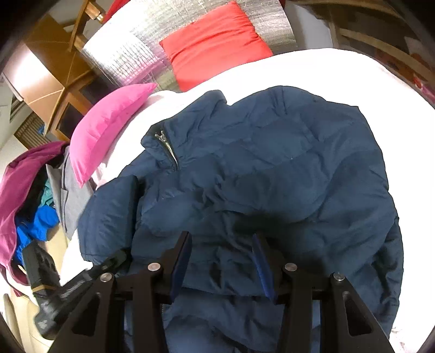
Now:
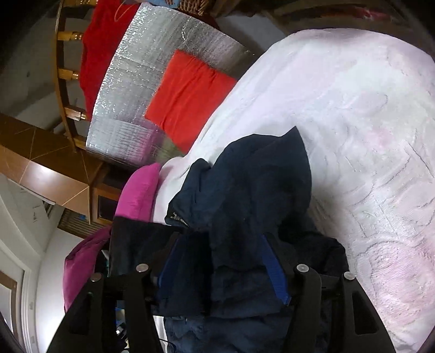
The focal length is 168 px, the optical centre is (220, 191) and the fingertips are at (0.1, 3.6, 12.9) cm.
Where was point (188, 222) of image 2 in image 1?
[176, 148]
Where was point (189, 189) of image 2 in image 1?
[197, 111]
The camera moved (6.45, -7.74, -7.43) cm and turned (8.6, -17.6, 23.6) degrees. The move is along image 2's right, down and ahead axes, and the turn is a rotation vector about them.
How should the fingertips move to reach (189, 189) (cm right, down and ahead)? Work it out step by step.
Match in image 1: (197, 111)
Lens distortion: too large to triangulate
Depth ≈ 33.2 cm
Right of the camera = (x - centre x) × depth / focal length = (189 - 220) × 33.2 / 168 = -6.1 cm
Down from the camera = (y - centre y) × depth / focal length = (189 - 191) × 33.2 / 168 = -0.4 cm
Offset = (right, down, depth) - fingertips = (-6.1, -0.4, 33.2) - (0.1, 3.6, 12.9) = (-6.2, -4.0, 20.3) cm
Is that point where the fingertips would close? no
